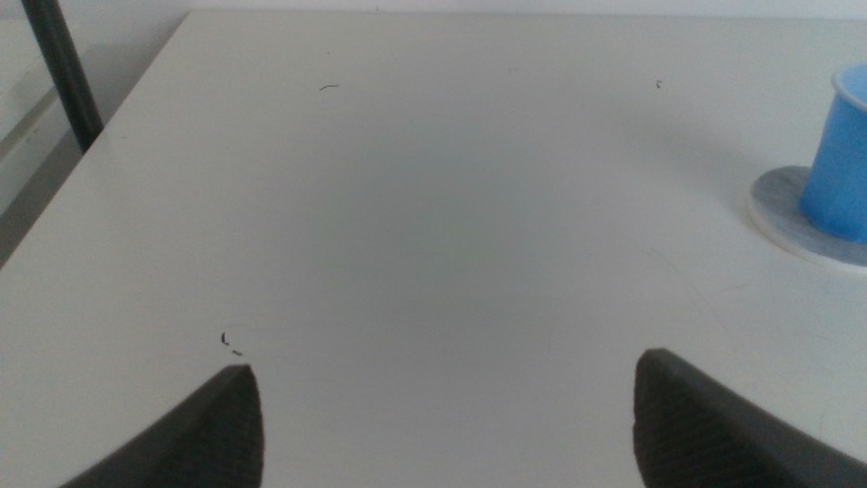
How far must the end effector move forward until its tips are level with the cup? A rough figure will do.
roughly 210 mm
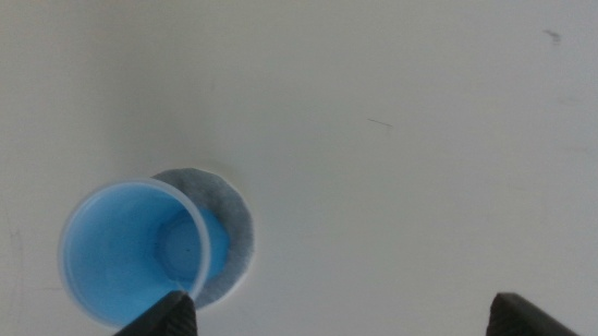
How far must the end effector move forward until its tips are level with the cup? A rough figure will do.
roughly 164 mm
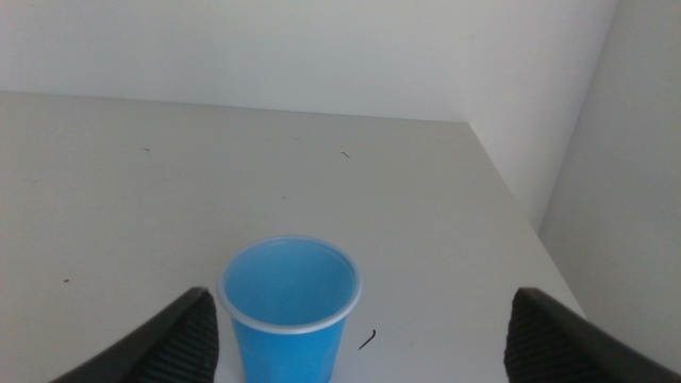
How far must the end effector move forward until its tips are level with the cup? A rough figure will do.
roughly 143 mm
